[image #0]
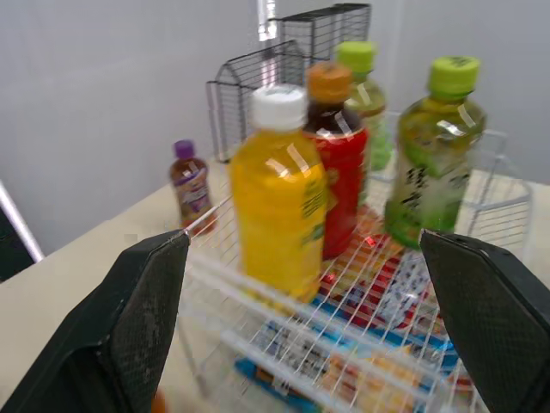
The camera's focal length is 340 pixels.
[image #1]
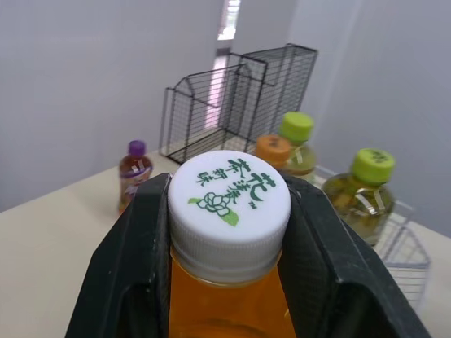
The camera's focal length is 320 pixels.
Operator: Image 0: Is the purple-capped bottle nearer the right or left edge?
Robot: Left.
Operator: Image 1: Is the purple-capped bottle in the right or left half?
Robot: Left.
